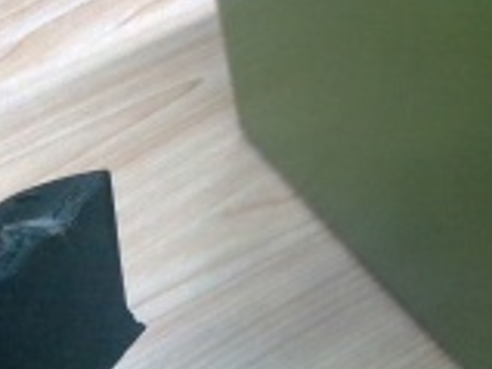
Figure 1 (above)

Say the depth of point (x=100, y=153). 23.8 cm
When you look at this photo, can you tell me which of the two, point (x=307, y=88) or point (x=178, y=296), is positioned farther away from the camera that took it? Point (x=178, y=296)
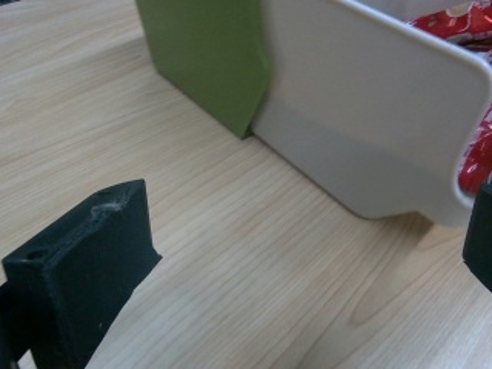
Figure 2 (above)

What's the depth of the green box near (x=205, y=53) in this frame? 21.1 cm
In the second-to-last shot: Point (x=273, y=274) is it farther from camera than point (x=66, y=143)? No
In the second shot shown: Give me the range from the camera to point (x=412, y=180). 14.1 cm
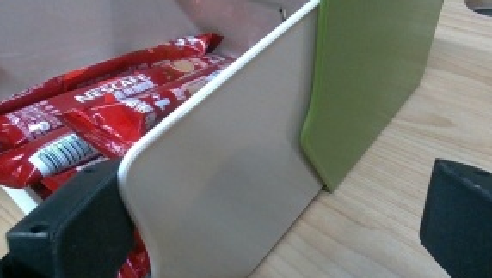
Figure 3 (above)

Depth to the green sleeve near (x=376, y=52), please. 17.0 cm
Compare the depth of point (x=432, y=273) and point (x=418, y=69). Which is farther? Point (x=418, y=69)
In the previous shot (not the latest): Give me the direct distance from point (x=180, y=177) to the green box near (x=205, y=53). 8.0 cm
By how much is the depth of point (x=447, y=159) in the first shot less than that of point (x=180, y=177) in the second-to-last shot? 9.2 cm
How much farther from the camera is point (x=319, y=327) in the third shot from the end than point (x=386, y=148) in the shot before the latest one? 4.8 cm
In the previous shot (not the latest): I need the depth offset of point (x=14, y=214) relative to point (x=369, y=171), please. 4.8 cm
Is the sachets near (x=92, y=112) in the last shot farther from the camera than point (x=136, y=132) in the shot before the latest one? No
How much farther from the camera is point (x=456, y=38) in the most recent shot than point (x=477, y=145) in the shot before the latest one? 17.8 cm
